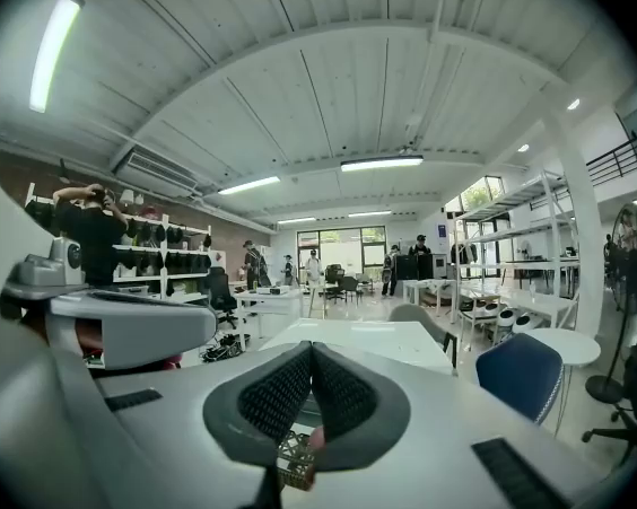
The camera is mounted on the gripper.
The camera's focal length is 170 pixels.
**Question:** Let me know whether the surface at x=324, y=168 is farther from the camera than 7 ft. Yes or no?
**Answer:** Yes.

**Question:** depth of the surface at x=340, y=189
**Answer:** Around 13.1 ft.

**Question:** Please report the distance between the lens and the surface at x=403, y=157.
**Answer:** Around 6.9 ft.

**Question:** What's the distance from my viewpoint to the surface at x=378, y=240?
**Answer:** Around 15.7 ft.

